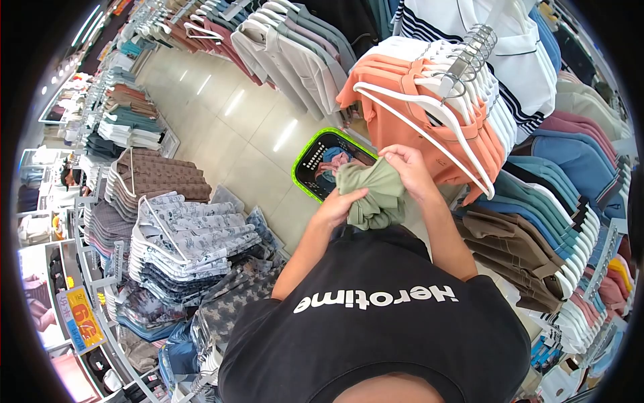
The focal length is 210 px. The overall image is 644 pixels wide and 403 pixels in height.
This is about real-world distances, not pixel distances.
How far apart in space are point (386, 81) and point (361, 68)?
0.249 feet

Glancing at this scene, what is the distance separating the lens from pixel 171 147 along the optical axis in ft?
6.21

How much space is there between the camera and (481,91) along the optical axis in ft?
0.87

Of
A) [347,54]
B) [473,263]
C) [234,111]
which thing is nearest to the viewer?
[473,263]

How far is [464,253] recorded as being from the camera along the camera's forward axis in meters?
0.36

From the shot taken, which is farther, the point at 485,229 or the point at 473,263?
the point at 485,229

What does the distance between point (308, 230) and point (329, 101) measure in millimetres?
468

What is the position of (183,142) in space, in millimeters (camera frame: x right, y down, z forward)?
(-1904, -920, 1997)

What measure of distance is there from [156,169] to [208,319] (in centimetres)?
104.6

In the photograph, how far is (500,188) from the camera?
0.46 meters

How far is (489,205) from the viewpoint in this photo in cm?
48.8

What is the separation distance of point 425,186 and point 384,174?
8.7 cm

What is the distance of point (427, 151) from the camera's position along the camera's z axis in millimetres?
534

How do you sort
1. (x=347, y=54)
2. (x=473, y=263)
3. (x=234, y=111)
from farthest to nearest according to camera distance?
1. (x=234, y=111)
2. (x=347, y=54)
3. (x=473, y=263)

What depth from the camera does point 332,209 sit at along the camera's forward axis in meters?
0.43

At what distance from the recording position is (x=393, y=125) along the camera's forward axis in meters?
0.58

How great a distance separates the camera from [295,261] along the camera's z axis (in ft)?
1.41

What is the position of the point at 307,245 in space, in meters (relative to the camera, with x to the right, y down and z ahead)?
(-0.052, 0.064, 0.435)

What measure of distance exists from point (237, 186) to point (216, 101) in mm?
1190

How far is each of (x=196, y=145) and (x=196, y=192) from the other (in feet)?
3.51

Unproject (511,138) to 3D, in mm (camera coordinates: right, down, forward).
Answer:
(444, -188, 333)

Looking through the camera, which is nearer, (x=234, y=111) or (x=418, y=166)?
(x=418, y=166)
